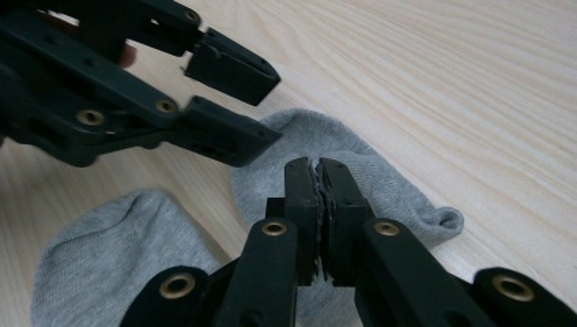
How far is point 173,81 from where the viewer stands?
0.664ft

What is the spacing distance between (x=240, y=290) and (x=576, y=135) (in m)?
0.20

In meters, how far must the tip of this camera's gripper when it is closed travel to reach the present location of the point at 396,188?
0.03

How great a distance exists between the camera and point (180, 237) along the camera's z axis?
0.14m

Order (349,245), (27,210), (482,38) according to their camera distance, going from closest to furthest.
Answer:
(349,245) < (27,210) < (482,38)

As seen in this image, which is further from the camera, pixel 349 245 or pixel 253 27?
pixel 253 27

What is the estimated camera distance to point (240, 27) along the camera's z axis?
0.735 feet

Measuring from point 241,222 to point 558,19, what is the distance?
0.26 m

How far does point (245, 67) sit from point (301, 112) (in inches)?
1.38

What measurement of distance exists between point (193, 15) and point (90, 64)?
0.06 metres

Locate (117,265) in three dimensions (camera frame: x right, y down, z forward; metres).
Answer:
(-0.081, 0.048, 0.140)

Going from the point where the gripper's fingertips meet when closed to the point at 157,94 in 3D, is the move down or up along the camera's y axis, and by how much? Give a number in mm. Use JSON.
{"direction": "up", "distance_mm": 31}

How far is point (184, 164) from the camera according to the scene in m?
0.17

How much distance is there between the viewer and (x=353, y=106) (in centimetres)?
18.1

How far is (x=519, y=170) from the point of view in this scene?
15.3cm

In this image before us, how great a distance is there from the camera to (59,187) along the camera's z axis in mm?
167

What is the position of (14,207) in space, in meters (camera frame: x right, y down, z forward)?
(-0.151, 0.024, 0.162)

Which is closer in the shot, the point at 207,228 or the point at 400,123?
the point at 207,228

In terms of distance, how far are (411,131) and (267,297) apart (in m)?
0.15

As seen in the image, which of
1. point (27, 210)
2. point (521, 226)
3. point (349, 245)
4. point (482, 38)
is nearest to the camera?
point (349, 245)

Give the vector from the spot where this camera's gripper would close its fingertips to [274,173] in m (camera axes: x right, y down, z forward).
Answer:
(-0.016, -0.003, 0.037)

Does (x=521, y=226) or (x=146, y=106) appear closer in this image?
(x=146, y=106)

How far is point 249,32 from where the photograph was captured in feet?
0.72

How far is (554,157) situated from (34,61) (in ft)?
0.74

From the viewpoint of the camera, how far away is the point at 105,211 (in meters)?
0.14

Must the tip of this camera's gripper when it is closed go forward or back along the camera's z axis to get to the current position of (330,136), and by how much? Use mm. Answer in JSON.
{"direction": "forward", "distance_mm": 36}

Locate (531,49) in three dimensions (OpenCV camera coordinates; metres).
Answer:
(0.161, -0.076, 0.194)
